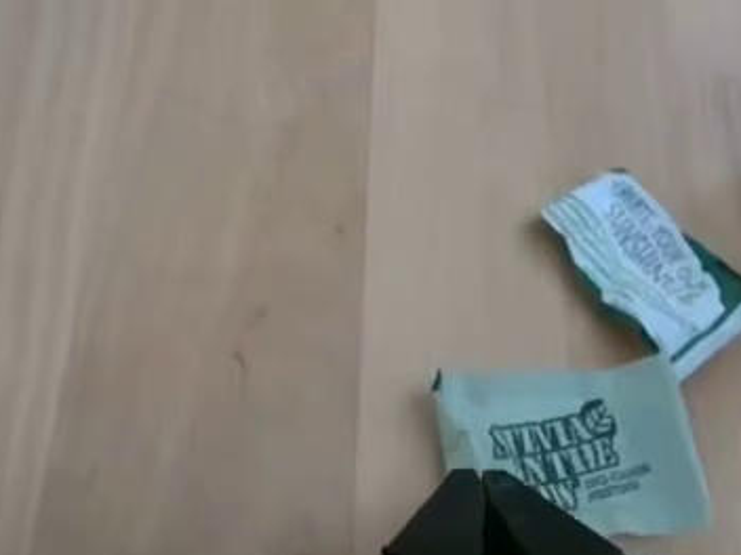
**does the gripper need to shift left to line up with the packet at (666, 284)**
No.

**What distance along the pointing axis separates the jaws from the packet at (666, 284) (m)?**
0.058 m.

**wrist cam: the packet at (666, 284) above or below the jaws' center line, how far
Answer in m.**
0.021 m up.

